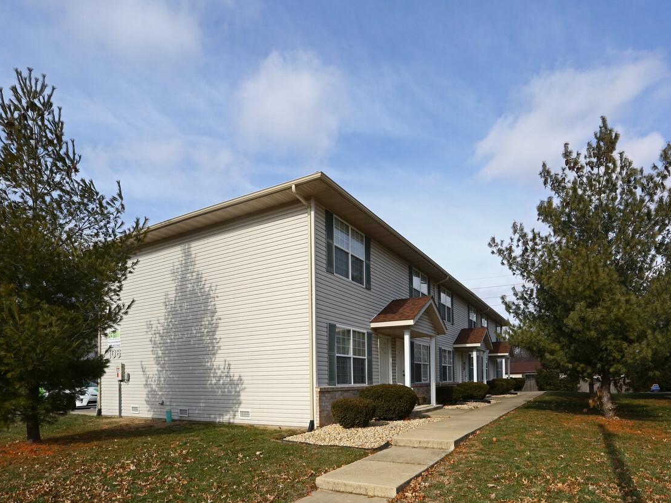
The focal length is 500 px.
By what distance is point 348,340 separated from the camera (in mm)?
14018

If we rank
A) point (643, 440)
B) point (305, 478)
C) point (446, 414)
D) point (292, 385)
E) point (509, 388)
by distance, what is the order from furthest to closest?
point (509, 388) > point (446, 414) > point (292, 385) > point (643, 440) > point (305, 478)

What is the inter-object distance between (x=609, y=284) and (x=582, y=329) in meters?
1.28

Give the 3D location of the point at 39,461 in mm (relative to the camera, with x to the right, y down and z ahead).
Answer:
(-5163, 3673, 8922)

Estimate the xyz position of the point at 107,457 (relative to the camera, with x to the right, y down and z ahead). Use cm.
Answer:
(-406, 367, 909)

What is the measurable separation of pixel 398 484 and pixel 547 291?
30.3 ft

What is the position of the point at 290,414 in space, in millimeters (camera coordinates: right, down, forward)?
(-1097, 3994, 12323)

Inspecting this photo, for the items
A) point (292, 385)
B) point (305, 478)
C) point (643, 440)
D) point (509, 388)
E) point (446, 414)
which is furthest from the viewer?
point (509, 388)

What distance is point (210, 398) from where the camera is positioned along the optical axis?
14.1 metres

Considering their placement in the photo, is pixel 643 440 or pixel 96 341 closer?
pixel 643 440

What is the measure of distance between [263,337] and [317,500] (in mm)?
7049

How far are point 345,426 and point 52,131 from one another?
359 inches

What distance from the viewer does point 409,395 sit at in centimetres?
1311

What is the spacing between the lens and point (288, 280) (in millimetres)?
12874

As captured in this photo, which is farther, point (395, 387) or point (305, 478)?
point (395, 387)

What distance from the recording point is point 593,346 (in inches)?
487

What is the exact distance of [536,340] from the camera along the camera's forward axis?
13.1 metres

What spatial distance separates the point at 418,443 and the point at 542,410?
872 centimetres

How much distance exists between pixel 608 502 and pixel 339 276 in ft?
29.1

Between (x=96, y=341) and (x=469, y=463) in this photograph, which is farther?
(x=96, y=341)

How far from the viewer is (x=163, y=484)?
7.22 meters

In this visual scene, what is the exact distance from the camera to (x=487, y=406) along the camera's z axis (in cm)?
1826

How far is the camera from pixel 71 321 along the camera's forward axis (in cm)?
1026
